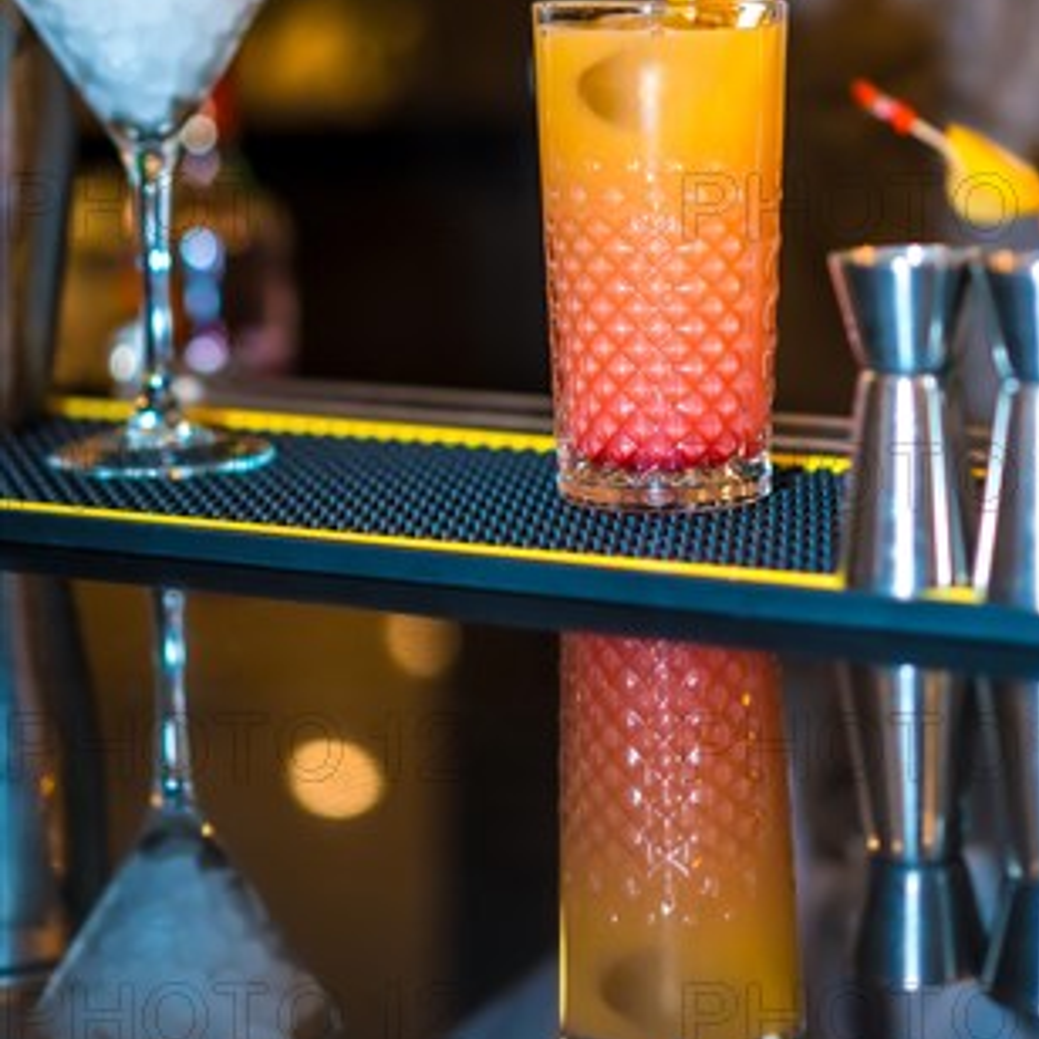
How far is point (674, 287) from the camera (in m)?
1.035
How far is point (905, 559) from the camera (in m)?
0.909
